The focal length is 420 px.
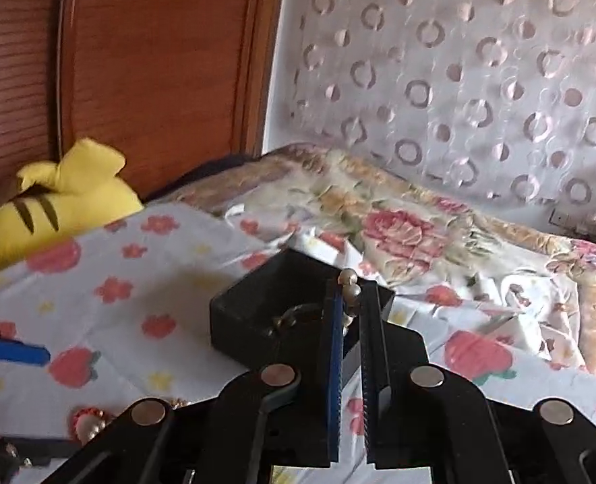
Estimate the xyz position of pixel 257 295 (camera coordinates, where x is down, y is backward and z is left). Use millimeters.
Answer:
(55, -424, 42)

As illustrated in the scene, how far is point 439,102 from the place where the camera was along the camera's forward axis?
6.386 feet

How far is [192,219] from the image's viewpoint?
59.8cm

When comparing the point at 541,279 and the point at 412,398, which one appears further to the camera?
the point at 541,279

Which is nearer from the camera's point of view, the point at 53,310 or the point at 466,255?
the point at 53,310

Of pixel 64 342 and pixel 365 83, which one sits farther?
pixel 365 83

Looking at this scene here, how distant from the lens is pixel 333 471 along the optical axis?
0.29 m

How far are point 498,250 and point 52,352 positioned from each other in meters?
1.17

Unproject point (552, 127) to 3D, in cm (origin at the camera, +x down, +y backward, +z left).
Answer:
(-53.5, -169.3, -123.3)

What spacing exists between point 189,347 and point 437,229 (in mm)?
1019

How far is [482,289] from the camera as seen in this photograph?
97.3 cm

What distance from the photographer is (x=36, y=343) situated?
347 mm

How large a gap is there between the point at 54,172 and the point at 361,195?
94.9 centimetres

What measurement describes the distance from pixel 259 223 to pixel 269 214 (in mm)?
111

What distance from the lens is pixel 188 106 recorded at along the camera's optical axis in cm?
122.6

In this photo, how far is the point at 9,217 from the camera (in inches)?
25.04

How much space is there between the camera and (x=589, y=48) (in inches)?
56.15

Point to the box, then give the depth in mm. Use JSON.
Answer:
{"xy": [267, 313], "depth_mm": 440}

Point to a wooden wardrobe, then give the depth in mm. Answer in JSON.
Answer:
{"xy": [17, 6], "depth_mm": 642}
